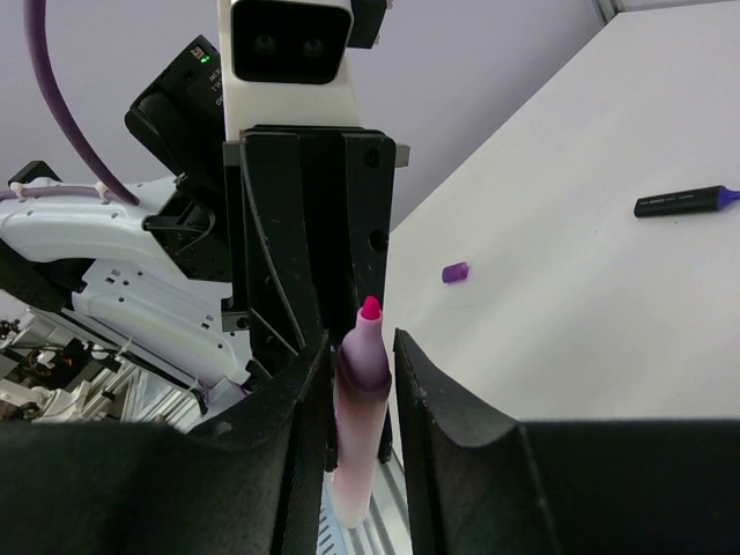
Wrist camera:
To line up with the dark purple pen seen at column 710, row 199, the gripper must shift right.
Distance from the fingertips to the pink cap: 1.1 in.
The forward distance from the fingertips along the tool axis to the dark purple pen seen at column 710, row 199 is 9.5 in.
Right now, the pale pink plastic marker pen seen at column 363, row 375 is 0.8 in from the gripper tips.
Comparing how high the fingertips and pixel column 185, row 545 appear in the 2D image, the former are higher.
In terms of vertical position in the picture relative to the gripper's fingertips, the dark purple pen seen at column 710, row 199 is further up.
